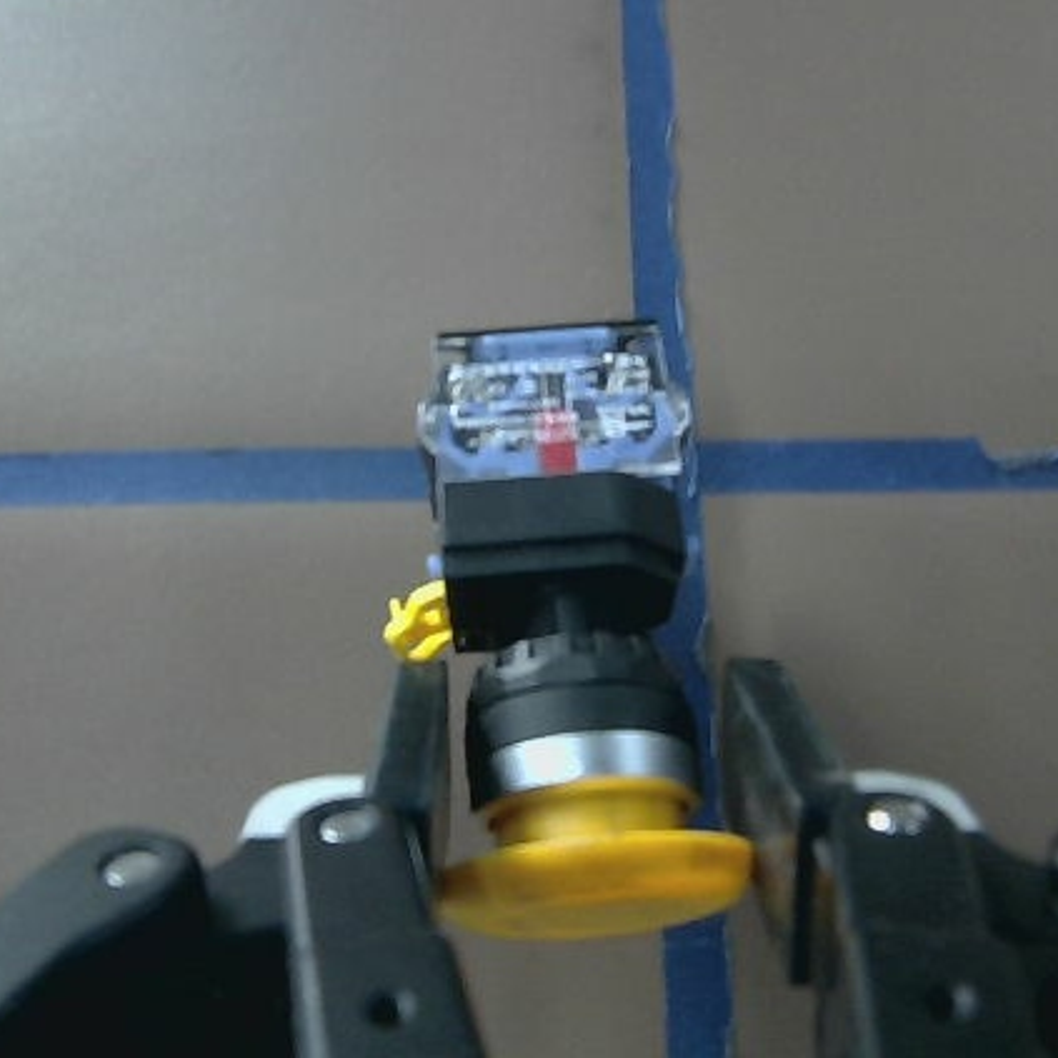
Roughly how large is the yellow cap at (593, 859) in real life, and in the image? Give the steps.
Actual span ≈ 3.2 cm
Edges: (473, 859), (751, 859)
Apparent span = 751 − 473 = 278 px
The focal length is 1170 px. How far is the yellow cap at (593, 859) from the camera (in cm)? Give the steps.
Distance from the camera = focal length × actual span ÷ apparent span = 1170 × 3.2 ÷ 278 = 13.5 cm
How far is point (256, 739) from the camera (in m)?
0.165
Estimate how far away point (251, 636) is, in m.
0.178
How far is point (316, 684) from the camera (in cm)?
17.0
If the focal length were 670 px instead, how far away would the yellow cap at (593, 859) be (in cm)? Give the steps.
Distance from the camera = focal length × actual span ÷ apparent span = 670 × 3.2 ÷ 278 = 7.7 cm
